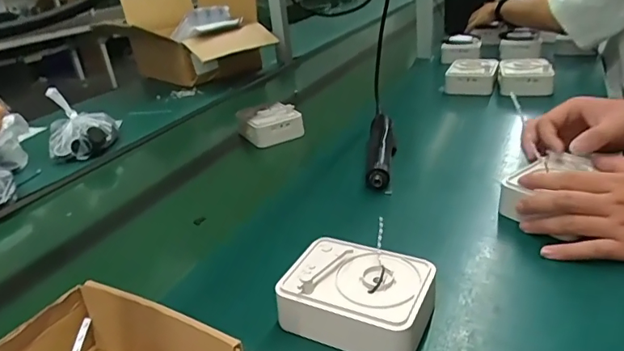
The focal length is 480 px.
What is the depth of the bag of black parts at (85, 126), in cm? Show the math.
Opposite edges: (50, 124), (120, 124)
Physical size parallel to the image plane ≈ 13.8 cm
Size in pixels = 120 - 50 = 70 px
Depth = focal length * physical size / size in pixels = 480 * 13.8 / 70 = 94.6 cm
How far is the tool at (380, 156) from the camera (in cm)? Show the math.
Opposite edges: (387, 115), (374, 190)
Physical size parallel to the image plane ≈ 11.6 cm
Size in pixels = sqrt((387 - 374)^2 + (190 - 115)^2) = 76 px
Depth = focal length * physical size / size in pixels = 480 * 11.6 / 76 = 73.3 cm
